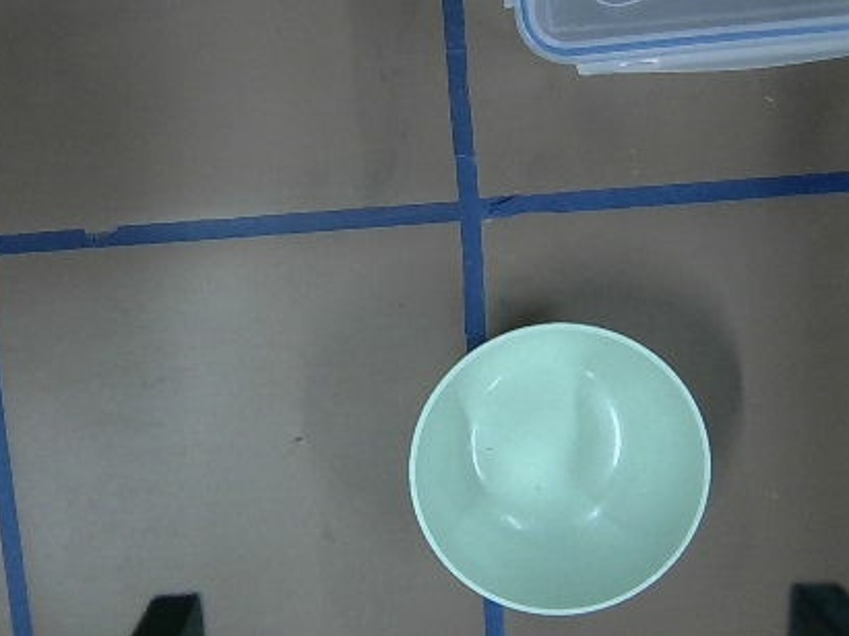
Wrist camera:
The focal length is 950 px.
[request] How far away from the viewer does the green bowl seen at (560, 449) sit? I need it in millimeters.
[reply] I'd say 479 millimeters.
[request] For a 190 millimeters opening, is the green bowl seen at (560, 449) narrow enough? Write 1 for yes and 0 for no.
[reply] 1
